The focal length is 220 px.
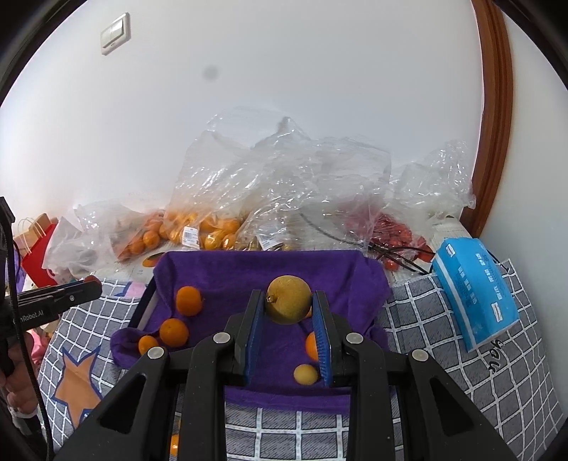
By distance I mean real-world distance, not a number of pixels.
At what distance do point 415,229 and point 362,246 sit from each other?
4.65 inches

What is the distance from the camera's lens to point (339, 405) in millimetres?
160

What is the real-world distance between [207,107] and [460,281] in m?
0.493

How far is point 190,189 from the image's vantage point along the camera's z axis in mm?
365

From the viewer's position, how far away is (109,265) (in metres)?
0.387

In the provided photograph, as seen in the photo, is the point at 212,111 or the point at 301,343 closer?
the point at 301,343

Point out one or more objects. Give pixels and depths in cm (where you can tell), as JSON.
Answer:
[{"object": "blue tissue pack", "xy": [474, 294]}, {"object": "round yellow-brown fruit", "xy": [288, 300], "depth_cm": 11.3}]

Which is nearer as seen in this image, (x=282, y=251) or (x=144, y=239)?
(x=282, y=251)

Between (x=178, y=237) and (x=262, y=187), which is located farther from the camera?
(x=178, y=237)

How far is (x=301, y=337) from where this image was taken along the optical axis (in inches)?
9.71

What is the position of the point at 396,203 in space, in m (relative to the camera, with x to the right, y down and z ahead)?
(0.200, -0.071, 0.364)

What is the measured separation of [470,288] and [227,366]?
0.280 metres

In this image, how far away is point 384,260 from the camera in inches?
12.37

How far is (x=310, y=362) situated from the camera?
221 mm

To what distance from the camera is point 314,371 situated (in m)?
0.200

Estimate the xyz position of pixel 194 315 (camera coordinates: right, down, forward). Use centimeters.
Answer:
(-13.0, 10.1, 27.3)

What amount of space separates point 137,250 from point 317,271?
1.260ft

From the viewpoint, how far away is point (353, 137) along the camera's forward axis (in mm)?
361
